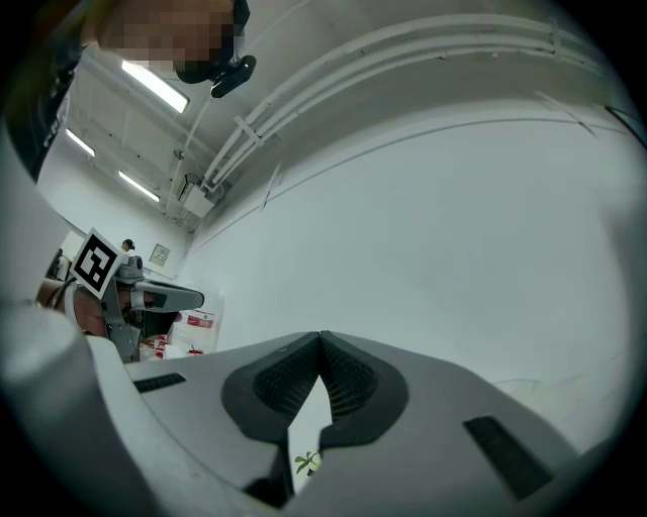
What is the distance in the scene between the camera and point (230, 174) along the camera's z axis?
2.366m

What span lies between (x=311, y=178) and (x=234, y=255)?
0.880 metres

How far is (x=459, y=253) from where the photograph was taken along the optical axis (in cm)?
35.1

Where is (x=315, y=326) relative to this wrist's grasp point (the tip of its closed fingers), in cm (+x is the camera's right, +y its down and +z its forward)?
(-1.9, 19.2, 39.9)

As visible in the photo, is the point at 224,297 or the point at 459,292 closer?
the point at 459,292

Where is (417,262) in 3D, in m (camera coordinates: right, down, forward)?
(0.281, 0.016, 0.416)

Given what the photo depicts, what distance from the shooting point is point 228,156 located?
5.914 feet

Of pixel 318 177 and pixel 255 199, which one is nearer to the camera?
pixel 318 177

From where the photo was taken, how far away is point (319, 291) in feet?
1.848

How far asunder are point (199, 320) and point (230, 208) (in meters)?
1.757

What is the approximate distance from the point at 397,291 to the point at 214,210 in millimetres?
3634

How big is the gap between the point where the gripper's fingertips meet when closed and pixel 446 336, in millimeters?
392

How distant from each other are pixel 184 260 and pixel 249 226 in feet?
11.432

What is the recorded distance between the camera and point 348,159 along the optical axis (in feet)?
2.822

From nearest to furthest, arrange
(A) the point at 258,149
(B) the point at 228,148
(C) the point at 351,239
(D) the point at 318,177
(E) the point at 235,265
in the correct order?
(C) the point at 351,239 → (D) the point at 318,177 → (E) the point at 235,265 → (B) the point at 228,148 → (A) the point at 258,149

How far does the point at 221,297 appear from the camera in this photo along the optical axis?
1005 mm

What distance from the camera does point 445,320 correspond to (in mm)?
311

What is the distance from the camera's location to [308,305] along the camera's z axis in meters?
0.562

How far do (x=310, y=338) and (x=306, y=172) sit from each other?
3.959ft

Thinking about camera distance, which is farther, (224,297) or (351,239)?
(224,297)

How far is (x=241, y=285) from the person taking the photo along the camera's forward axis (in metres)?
0.911

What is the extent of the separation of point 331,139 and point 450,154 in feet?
3.458

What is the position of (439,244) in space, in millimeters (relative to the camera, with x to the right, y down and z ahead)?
(350, -36, 396)

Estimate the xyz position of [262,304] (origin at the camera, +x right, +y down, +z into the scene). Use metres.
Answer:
(-0.304, 0.238, 0.714)

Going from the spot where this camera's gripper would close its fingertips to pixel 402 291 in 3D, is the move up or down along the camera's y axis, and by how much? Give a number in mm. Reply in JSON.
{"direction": "down", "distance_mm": 47}

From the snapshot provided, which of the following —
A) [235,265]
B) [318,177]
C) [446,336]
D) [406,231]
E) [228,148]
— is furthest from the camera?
[228,148]

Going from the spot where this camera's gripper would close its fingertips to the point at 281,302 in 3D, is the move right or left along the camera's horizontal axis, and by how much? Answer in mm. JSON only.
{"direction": "left", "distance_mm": 177}
